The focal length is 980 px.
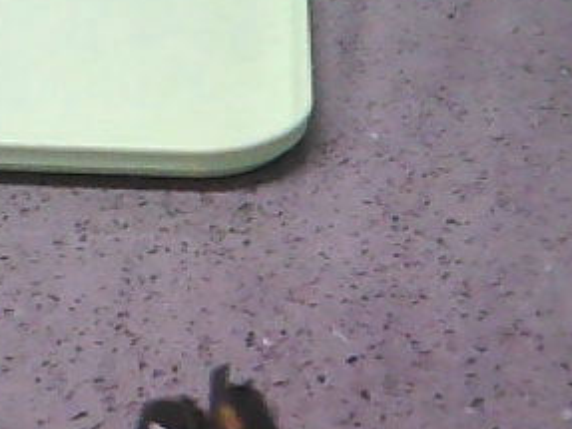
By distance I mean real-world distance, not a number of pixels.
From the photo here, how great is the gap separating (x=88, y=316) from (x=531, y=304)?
10.7cm

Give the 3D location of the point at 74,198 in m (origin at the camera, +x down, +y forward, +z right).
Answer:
(-0.005, 0.276, -0.060)

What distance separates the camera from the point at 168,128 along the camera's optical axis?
31.0 cm

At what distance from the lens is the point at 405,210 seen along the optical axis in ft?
0.914

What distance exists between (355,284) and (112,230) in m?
0.067

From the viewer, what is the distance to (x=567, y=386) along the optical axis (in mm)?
221

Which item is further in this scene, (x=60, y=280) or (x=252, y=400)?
(x=60, y=280)

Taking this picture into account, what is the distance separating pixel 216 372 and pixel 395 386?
1.58 inches

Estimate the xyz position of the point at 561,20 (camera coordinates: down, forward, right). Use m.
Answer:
(-0.076, 0.402, 0.108)

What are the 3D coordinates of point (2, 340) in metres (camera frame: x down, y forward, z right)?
(0.029, 0.223, -0.066)

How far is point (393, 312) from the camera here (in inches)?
9.43

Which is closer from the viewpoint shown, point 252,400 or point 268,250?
point 252,400

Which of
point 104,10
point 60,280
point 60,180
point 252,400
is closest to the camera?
point 252,400

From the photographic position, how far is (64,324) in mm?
229

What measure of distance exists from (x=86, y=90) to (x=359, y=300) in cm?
13.8

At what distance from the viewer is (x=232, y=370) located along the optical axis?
21.9 cm

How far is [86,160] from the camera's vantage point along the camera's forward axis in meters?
0.278

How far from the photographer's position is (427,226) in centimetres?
27.2

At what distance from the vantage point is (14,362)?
8.58 inches

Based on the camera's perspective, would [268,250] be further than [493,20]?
No

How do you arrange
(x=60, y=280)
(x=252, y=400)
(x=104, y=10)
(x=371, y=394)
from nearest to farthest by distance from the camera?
1. (x=252, y=400)
2. (x=371, y=394)
3. (x=60, y=280)
4. (x=104, y=10)

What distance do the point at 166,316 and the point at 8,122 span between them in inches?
4.33

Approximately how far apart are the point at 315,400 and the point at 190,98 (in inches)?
5.68
